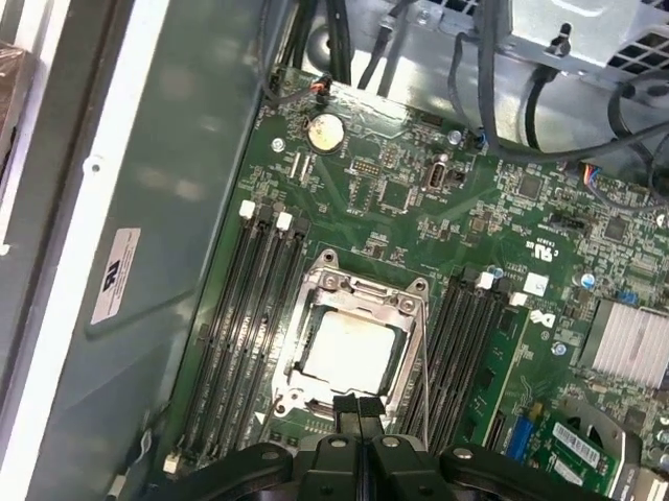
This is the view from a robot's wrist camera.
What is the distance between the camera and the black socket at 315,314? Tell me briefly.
240 mm, roughly.

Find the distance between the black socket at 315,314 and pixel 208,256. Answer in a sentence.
It comes to 69 mm.

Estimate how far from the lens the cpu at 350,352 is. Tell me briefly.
239 mm or so.

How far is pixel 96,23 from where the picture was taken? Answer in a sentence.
The camera is 86 mm from pixel 96,23.

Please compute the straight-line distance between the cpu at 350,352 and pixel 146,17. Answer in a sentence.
I get 192 mm.

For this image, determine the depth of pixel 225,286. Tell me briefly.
Roughly 238 mm from the viewpoint.

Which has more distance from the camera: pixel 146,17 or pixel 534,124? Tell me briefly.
pixel 534,124

